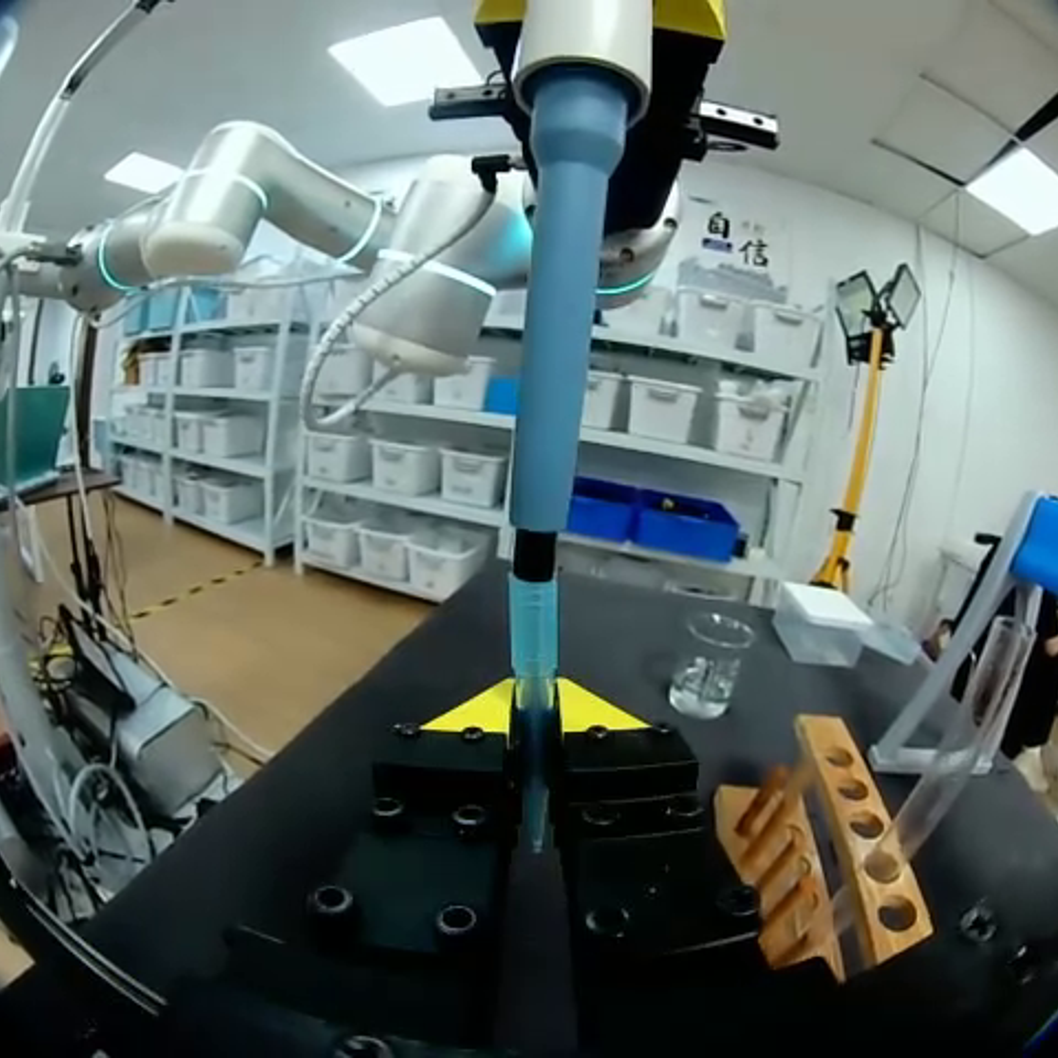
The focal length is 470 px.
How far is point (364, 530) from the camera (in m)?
2.126
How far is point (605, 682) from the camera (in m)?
0.430
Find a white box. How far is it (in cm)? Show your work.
Pixel: (664, 406)
Opposite edges: (631, 405), (692, 415)
Size in pixels = √((692 − 631)² + (415 − 405)²) = 62 px
Real size ≈ 24.6 cm
Depth = focal length × real size / size in pixels = 470 × 24.6 / 62 = 186.5 cm
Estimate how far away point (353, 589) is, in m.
2.230
